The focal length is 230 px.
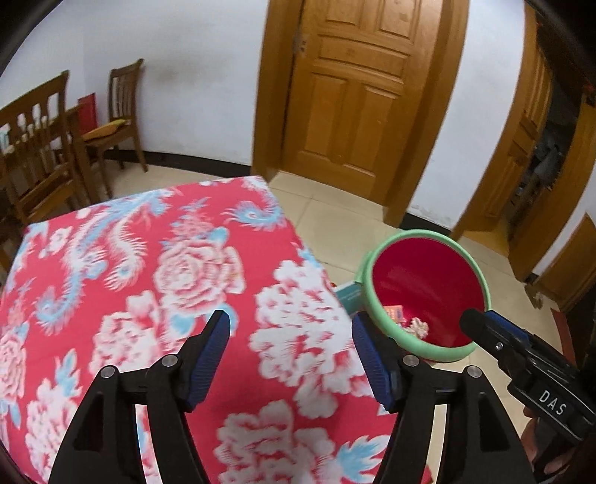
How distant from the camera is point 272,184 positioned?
4.829 ft

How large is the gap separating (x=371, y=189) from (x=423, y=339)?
120.2 centimetres

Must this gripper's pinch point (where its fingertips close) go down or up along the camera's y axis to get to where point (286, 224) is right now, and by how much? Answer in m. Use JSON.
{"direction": "up", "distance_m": 0.079}

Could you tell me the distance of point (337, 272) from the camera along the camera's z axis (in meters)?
1.03

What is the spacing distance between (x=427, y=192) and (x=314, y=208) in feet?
2.24

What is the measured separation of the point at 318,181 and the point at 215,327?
1.58m

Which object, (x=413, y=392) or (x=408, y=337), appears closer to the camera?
(x=413, y=392)

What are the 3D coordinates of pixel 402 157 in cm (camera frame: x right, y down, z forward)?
(67.8, -59.8, 121.1)

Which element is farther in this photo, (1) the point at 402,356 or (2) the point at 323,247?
(2) the point at 323,247

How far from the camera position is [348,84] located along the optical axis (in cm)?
105.0

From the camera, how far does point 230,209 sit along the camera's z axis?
0.35m

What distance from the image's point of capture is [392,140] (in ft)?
3.87

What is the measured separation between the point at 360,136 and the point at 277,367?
141.6 cm

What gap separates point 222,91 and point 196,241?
124.1cm

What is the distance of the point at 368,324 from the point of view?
0.342 ft

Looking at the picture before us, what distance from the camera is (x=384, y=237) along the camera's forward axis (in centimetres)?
125.4

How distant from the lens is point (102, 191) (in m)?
1.21

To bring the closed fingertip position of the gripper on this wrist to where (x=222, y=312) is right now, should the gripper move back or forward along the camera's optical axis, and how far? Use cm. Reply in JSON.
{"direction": "back", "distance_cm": 1.9}

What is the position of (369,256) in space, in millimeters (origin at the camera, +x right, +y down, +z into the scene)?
(129, 3, 370)

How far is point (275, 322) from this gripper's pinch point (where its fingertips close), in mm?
107

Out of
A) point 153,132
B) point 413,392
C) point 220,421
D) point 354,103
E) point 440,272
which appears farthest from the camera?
point 153,132

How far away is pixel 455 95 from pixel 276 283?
1220mm

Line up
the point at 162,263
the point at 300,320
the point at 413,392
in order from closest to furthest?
the point at 413,392 < the point at 300,320 < the point at 162,263

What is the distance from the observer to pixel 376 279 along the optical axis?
43.1 centimetres

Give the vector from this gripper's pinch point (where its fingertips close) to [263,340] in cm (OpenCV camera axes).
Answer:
(-2.8, 4.9, 8.4)

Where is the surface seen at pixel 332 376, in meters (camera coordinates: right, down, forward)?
(0.038, 0.116, 0.195)

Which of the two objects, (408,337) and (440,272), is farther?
(440,272)
